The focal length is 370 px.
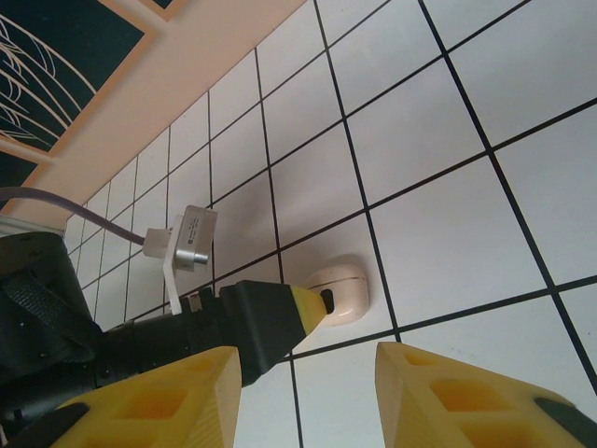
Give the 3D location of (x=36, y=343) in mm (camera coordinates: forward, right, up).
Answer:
(179, -128, -57)

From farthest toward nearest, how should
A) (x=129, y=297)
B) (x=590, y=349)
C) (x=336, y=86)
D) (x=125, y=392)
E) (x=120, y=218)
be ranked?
(x=120, y=218) → (x=129, y=297) → (x=336, y=86) → (x=590, y=349) → (x=125, y=392)

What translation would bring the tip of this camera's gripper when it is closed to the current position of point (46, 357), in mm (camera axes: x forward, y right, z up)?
(90, -129, -31)

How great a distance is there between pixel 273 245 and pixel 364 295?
0.405 feet

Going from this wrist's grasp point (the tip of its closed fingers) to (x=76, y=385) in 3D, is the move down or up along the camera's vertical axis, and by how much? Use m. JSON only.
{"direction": "down", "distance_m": 0.053}

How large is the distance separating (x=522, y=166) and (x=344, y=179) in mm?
140

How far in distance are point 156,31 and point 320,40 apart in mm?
212

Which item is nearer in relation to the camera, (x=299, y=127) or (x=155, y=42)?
(x=299, y=127)

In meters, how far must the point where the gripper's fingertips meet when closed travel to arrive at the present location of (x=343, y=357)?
0.203

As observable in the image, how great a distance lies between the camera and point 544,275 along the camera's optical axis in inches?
8.39

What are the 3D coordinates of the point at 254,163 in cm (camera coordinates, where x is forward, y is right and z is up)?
(42.3, -5.0, 7.3)

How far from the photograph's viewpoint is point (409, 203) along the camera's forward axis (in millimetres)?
282

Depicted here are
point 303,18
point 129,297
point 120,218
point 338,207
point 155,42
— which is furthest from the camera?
point 120,218

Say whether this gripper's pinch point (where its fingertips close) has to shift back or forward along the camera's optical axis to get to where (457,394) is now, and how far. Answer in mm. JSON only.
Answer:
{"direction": "back", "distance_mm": 23}

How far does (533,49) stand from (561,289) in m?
0.166

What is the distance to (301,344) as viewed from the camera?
31.1cm

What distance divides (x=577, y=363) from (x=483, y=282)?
0.062 m

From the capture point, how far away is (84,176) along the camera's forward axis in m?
0.690

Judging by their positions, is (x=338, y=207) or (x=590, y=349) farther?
(x=338, y=207)

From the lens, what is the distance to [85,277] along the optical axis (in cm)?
65.7

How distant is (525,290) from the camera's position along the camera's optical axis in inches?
8.54

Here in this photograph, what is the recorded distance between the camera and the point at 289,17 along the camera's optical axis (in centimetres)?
45.9

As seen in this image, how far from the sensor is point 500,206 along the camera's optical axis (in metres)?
0.239

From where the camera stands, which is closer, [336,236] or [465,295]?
[465,295]

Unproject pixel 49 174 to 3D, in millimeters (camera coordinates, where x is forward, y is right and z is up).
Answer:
(670, -456, 99)

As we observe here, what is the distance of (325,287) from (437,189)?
0.366 feet

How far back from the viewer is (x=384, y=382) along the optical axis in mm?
82
